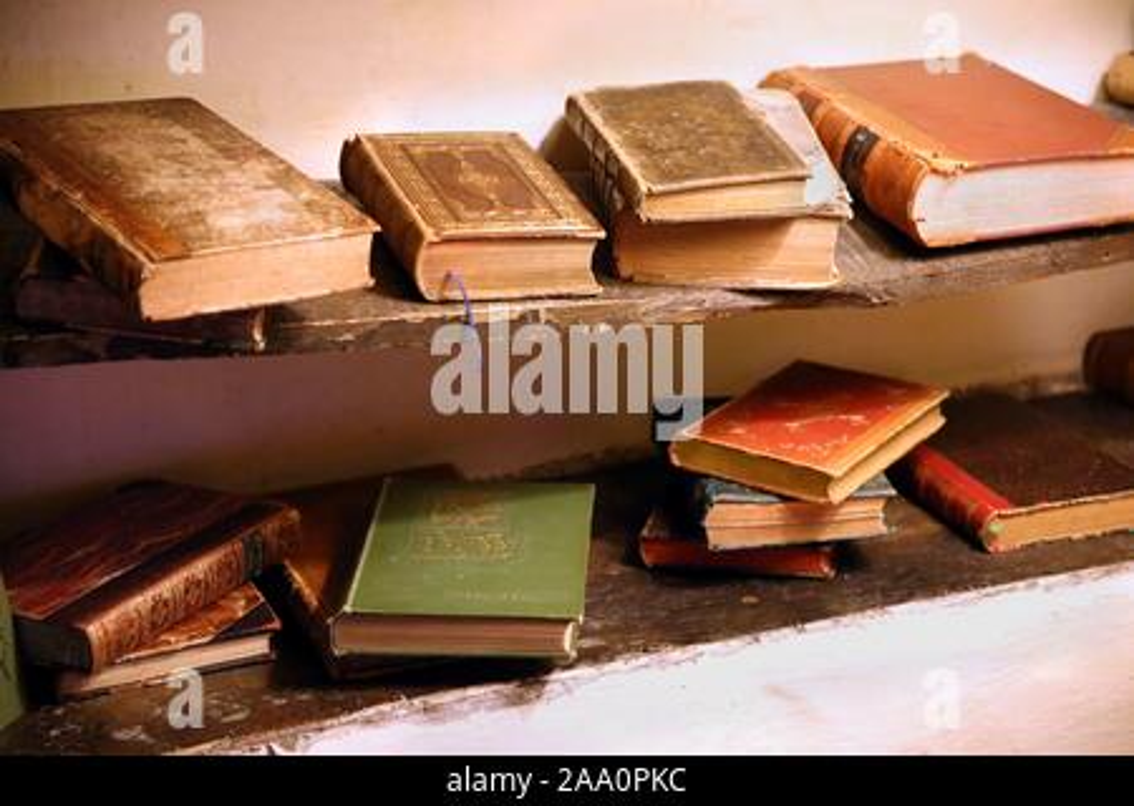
The estimated depth of the worn tan book cover at [475, 212] from the camera is 1.14 m.
The distance from the camera to the leather-bound book at [810, 431] comes out to 1.26 m.
In this image, the depth of the stack of old books at [787, 472] is roughly 1.23 m.
The green book with gold lettering at [469, 570] appears at a camera distance of 1.19 m.
From where the picture was taken, the spot at pixel [727, 595] is about 1.26 m away.
The camera sees the spot at pixel [669, 547] at a depth of 1.27 m.
Looking through the camera, the spot at pixel [979, 139] is about 1.22 m away.
From the viewpoint of this photo, the spot at pixel [245, 205] is 1.09 m away.
